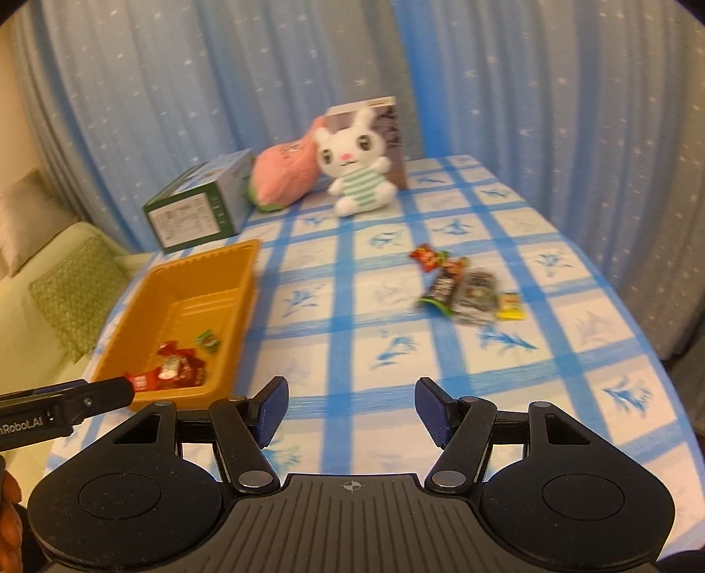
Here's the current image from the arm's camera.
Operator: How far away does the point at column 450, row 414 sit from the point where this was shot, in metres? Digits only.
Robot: 0.092
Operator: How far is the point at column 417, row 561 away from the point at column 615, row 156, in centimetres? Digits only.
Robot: 101.1
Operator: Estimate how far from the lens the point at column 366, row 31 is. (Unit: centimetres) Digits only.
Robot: 55.2
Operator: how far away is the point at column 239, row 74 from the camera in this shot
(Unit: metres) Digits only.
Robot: 0.729
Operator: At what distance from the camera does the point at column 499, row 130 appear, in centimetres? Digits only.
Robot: 67.4
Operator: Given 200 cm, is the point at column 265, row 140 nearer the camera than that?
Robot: yes
